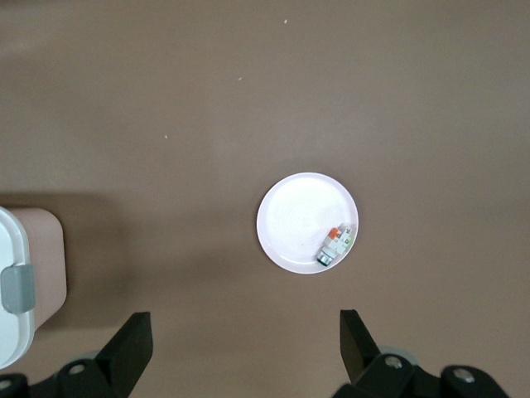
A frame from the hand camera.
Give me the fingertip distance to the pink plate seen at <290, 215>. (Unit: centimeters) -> The pink plate seen at <290, 215> is 43.3 centimeters away.
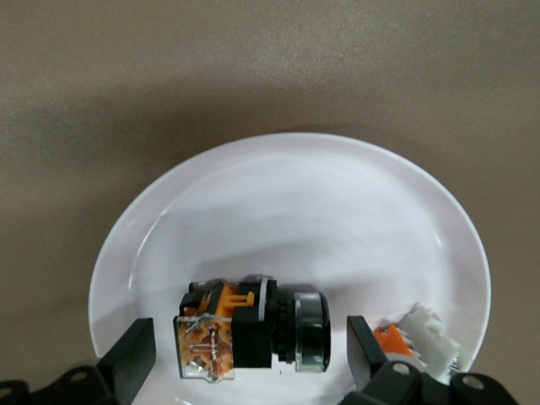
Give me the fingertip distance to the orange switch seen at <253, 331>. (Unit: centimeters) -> The orange switch seen at <253, 331> is 2.7 centimeters away.
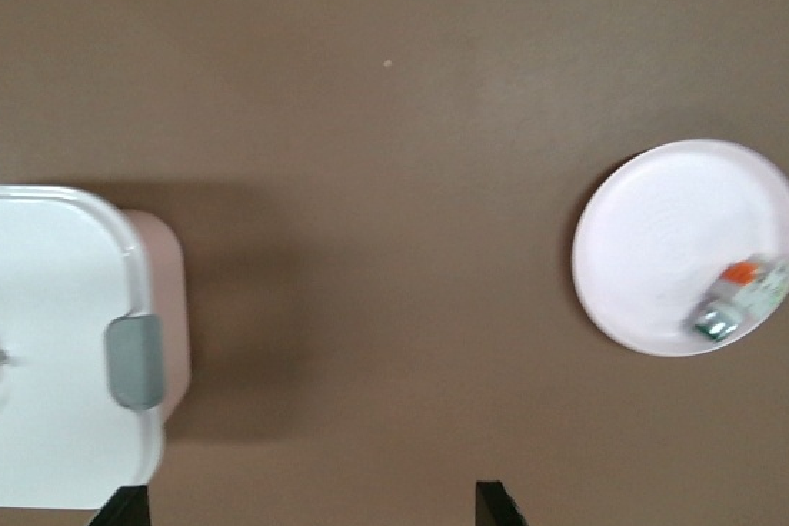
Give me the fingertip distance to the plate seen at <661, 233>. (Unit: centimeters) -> The plate seen at <661, 233> is 43.9 centimeters away.
